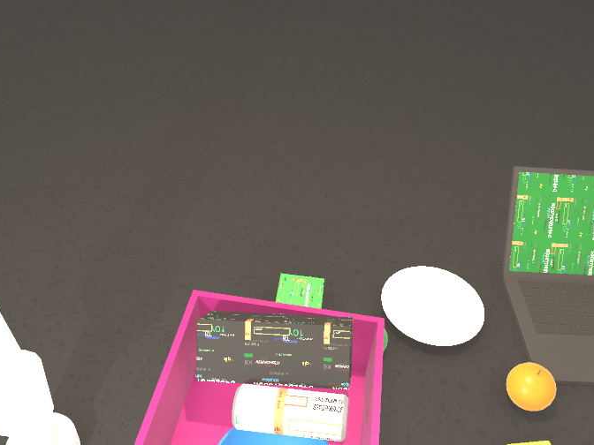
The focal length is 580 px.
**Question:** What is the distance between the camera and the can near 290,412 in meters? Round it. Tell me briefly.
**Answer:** Roughly 0.67 m from the viewpoint.

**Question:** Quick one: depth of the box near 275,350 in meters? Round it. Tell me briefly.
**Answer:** About 0.72 m.

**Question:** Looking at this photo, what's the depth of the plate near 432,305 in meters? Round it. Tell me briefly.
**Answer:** Maybe 0.94 m.

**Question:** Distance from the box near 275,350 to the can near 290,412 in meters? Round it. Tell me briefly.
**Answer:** Somewhere around 0.08 m.

